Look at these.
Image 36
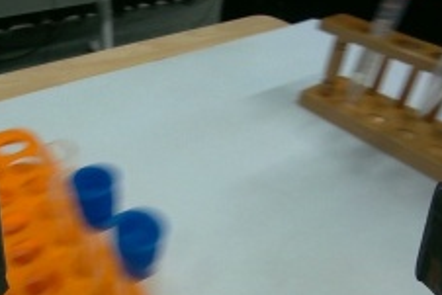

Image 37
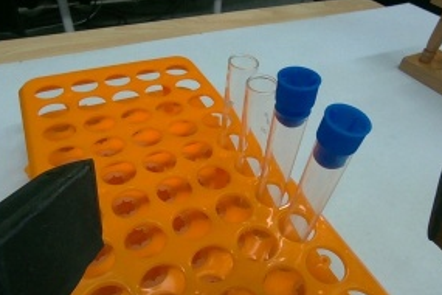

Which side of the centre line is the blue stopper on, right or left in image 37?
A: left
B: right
B
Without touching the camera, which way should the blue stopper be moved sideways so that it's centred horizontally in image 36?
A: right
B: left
A
